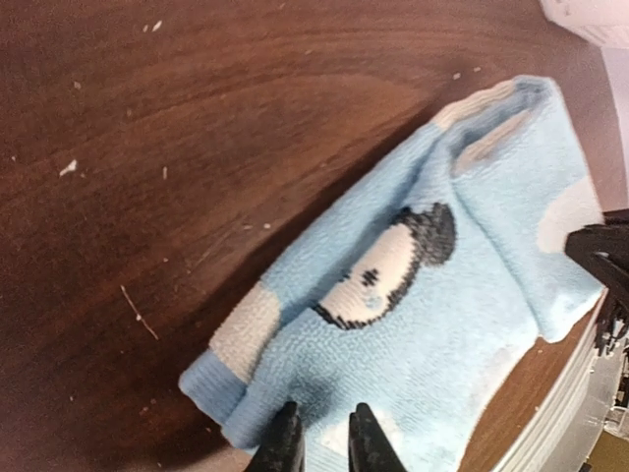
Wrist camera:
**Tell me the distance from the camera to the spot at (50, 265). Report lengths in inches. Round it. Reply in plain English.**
Roughly 3 in from the viewpoint.

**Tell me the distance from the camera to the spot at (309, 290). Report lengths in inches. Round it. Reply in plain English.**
Roughly 4 in from the viewpoint.

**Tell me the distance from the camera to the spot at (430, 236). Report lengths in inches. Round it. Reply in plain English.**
Roughly 4 in from the viewpoint.

